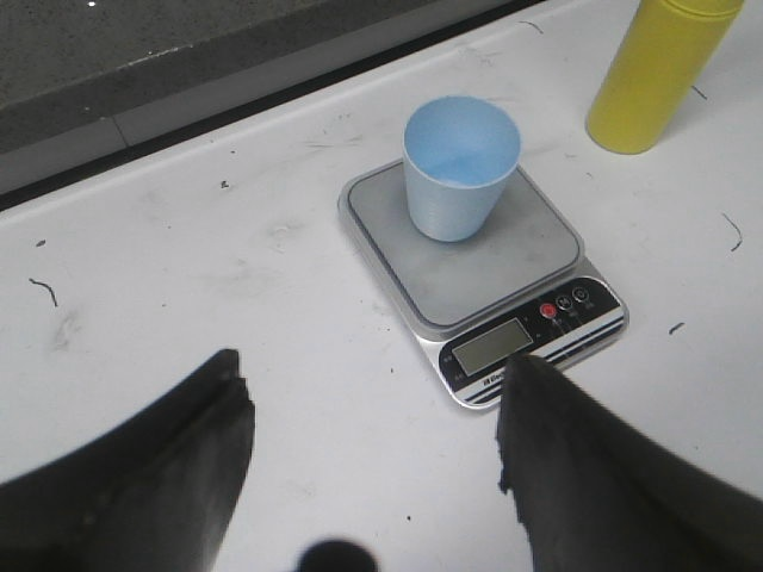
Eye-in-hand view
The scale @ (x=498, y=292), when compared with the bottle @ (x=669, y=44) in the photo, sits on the left.
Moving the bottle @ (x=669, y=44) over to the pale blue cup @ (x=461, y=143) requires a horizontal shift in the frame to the left.
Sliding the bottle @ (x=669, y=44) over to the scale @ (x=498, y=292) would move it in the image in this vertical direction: down.
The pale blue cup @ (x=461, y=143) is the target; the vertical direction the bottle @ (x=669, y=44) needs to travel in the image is down.
